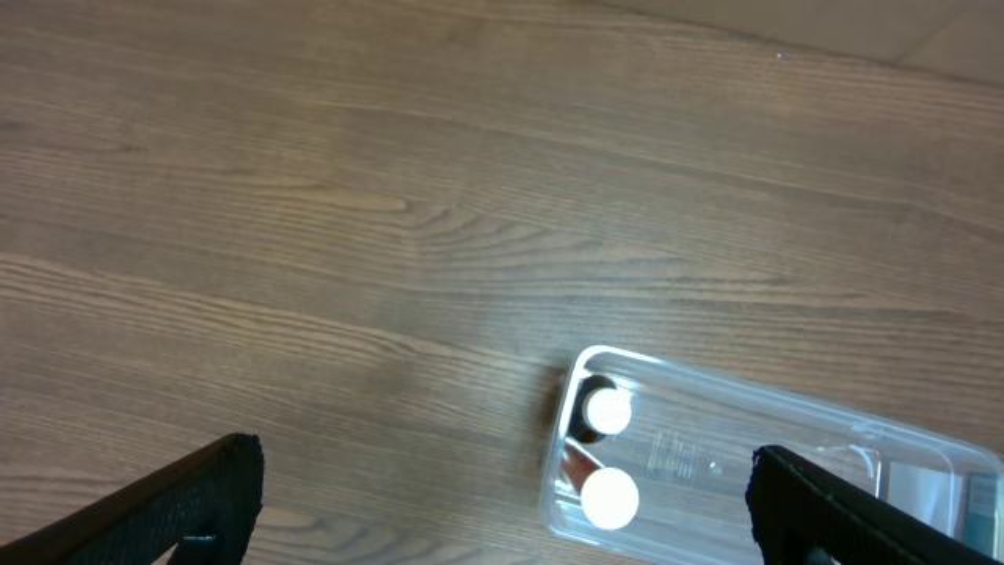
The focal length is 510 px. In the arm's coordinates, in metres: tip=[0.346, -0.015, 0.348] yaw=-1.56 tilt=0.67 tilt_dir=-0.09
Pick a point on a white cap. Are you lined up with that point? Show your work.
White cap: pixel (607, 495)
Spot straight below the gripper: (470, 409)
Offset right in the picture ≈ 0.080 m
Offset up in the picture ≈ -0.046 m
Picture right, in the arm's axes = (cos(yaw), sin(yaw)) = (cos(-1.56), sin(-1.56)) = (0.011, -1.000)
Picture up, in the arm's axes = (-sin(yaw), cos(yaw)) = (1.000, 0.011)
Move = offset right × picture right + offset up × picture up = 0.080 × (0.011, -1.000) + (-0.046) × (1.000, 0.011) = (-0.045, -0.081) m
Target = tip + move = (0.346, -0.015) + (-0.045, -0.081) = (0.301, -0.096) m
Distance to move = √((-0.045)² + (-0.081)²) = 0.093 m
Lined up (within 0.02 m)? 0.093 ≥ 0.02, so no
